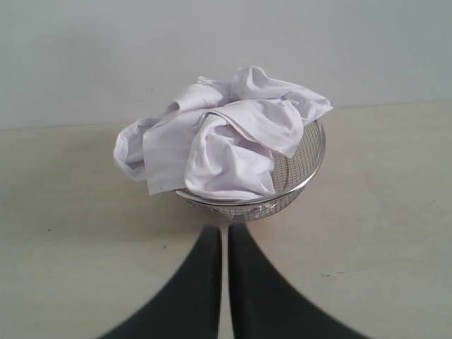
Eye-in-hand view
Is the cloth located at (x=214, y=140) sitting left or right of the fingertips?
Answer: left
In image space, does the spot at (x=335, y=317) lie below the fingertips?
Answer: yes
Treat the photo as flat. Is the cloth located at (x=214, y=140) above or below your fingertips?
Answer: above
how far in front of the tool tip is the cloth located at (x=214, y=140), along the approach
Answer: 25.4 cm
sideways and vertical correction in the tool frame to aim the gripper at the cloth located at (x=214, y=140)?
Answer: left: 1.0 cm; down: 4.2 cm
